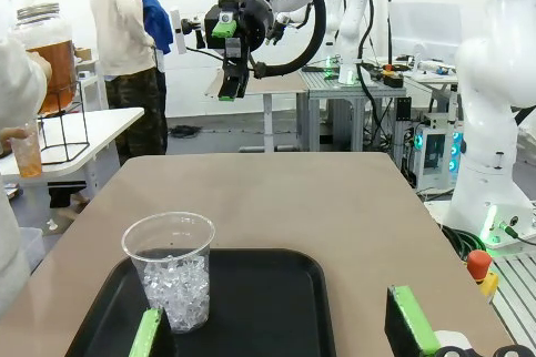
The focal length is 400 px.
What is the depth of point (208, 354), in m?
0.372
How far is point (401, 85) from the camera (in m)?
2.203
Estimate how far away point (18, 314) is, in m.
0.410
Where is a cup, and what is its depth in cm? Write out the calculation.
Position in the image: (172, 271)
Edge pixels: (135, 269), (209, 274)
Apparent size = √((209 - 135)² + (274 - 269)²) = 74 px
True size ≈ 7.3 cm
Depth = focal length × true size / apparent size = 400 × 7.3 / 74 = 39.5 cm
